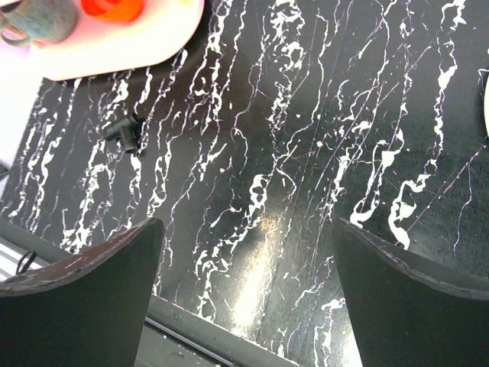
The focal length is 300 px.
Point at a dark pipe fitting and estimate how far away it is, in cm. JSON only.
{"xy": [123, 128], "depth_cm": 47.9}
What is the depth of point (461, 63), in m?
0.33
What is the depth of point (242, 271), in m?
0.38
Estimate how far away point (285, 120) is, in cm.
39.6
